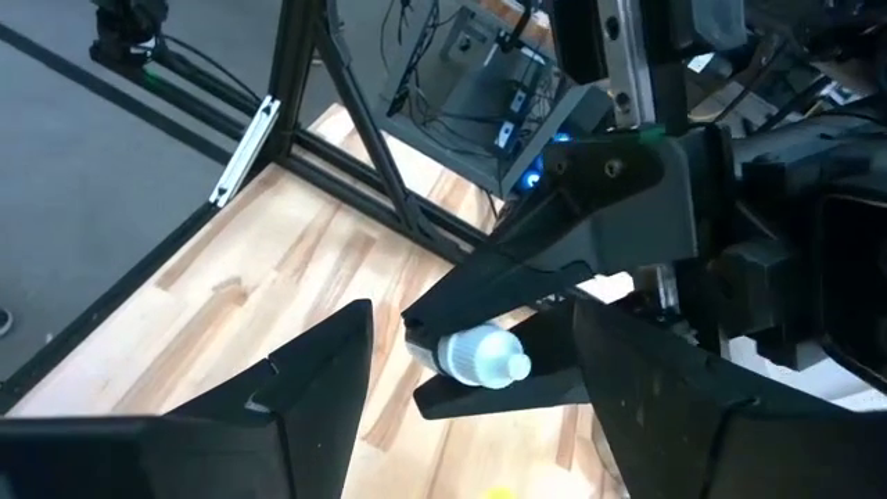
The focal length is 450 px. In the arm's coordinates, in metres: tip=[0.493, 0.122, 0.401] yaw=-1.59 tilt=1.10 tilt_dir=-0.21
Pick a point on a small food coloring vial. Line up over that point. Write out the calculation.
Small food coloring vial: pixel (478, 358)
Where the gripper would land: (475, 333)
Offset right in the picture ≈ 0.002 m
Offset up in the picture ≈ -0.006 m
Picture right, in the arm's axes = (cos(yaw), sin(yaw)) = (cos(-1.59), sin(-1.59)) = (-0.019, -1.000)
Picture up, in the arm's axes = (-sin(yaw), cos(yaw)) = (1.000, -0.019)
Move = offset right × picture right + offset up × picture up = 0.002 × (-0.019, -1.000) + (-0.006) × (1.000, -0.019) = (-0.006, -0.002) m
Target = tip + move = (0.493, 0.122) + (-0.006, -0.002) = (0.487, 0.120) m
Length of the move = √((-0.006)² + (-0.002)²) = 0.006 m
Lined up before the move (within 0.02 m)? 0.006 < 0.02, so yes
